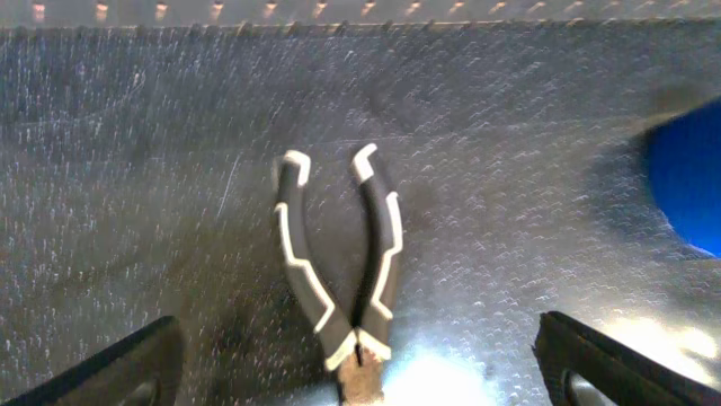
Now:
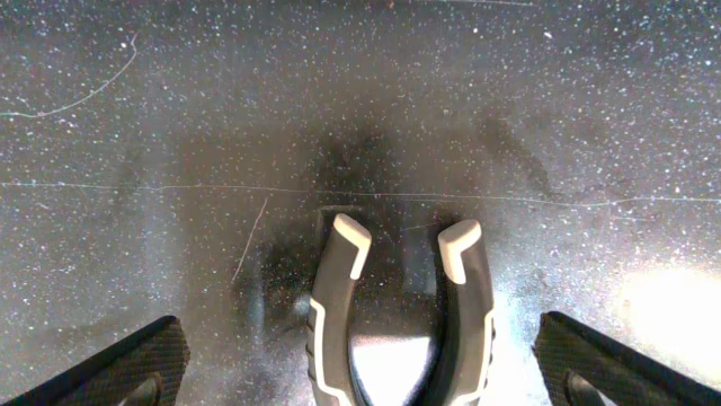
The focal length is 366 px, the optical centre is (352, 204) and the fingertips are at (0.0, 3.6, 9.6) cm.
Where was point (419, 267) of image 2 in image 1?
[346, 187]
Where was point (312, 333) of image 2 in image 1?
[279, 226]
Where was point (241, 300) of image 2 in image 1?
[225, 227]
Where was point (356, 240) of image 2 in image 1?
[298, 158]
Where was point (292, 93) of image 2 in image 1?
[248, 92]
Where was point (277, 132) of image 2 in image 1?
[241, 115]
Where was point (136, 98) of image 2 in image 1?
[145, 104]
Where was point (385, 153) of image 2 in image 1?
[312, 120]
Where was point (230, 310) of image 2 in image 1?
[218, 236]
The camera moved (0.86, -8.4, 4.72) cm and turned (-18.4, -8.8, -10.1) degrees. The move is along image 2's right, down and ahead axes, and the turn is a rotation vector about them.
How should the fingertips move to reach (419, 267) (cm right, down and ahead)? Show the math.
In image 1: (346, 187)
Lens distortion: small
With the camera's turn undone = (346, 187) rotated by (18.4, 8.8, 10.1) degrees = (419, 67)
Disparity in y = 67 - 267 = -200 px
Pixels from centre = 67 - 204 = -137 px
Depth = (focal length * move down - pixels from centre * move ahead) / disparity = (366 * (-8.4) - (-137) * 4.72) / (-200) = (-3074.4 - (-646.64)) / (-200) = -2427.76 / (-200) = 12.1 cm
Right of the camera = (x - centre x) * depth / focal length = (419 - 352) * 12.1 / 366 = 2.2 cm
Down from the camera = (y - centre y) * depth / focal length = (267 - 204) * 12.1 / 366 = 2.1 cm
Offset = (right, down, depth) - fingertips = (2.2, 2.1, 12.1) - (0.0, 3.6, 9.6) = (2.2, -1.5, 2.5) cm
Would closing now pinch that exact spot? no
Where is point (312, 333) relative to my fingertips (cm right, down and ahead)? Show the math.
In image 1: (279, 226)
Lens distortion: small
With the camera's turn undone = (279, 226) rotated by (18.4, 8.8, 10.1) degrees = (343, 99)
Disparity in y = 99 - 333 = -234 px
Pixels from centre = 99 - 204 = -105 px
Depth = (focal length * move down - pixels from centre * move ahead) / disparity = (366 * (-8.4) - (-105) * 4.72) / (-234) = (-3074.4 - (-495.6)) / (-234) = -2578.8 / (-234) = 11.0 cm
Right of the camera = (x - centre x) * depth / focal length = (312 - 352) * 11.0 / 366 = -1.2 cm
Down from the camera = (y - centre y) * depth / focal length = (333 - 204) * 11.0 / 366 = 3.9 cm
Offset = (right, down, depth) - fingertips = (-1.2, 3.9, 11.0) - (0.0, 3.6, 9.6) = (-1.2, 0.3, 1.4) cm
Would closing now pinch that exact spot? maybe
